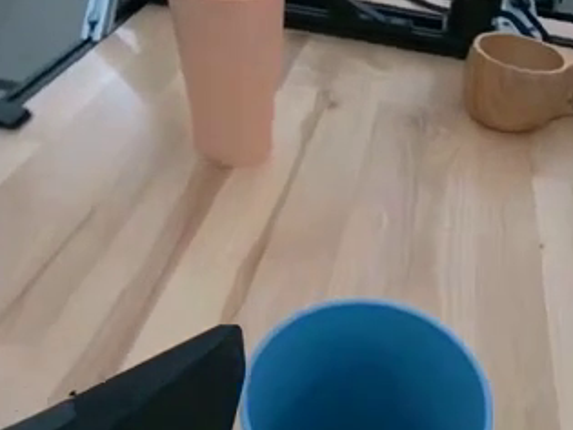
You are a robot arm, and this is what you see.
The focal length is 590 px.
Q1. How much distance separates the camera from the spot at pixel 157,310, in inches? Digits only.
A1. 13.9

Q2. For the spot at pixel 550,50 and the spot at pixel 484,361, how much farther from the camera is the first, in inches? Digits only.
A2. 7.9

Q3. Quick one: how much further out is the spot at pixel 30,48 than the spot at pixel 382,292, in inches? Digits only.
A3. 83.7

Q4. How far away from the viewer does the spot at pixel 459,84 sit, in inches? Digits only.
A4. 23.3

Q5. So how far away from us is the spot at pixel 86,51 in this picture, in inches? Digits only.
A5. 23.8

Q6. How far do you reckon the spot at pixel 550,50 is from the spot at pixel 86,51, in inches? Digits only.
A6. 17.2

